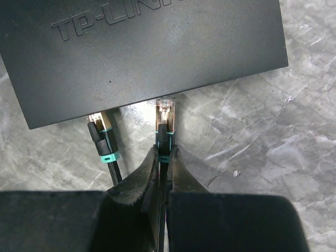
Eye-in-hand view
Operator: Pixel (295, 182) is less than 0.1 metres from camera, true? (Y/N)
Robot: N
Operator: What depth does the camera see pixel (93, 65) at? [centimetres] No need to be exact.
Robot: Roughly 12 centimetres from the viewpoint.
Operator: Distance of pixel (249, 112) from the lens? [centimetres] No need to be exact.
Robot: 14 centimetres or so.
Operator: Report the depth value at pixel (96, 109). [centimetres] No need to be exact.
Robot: Its depth is about 13 centimetres.
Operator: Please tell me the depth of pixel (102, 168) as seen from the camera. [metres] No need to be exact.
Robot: Depth: 0.17 metres.
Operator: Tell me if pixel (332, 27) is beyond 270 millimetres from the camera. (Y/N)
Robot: N
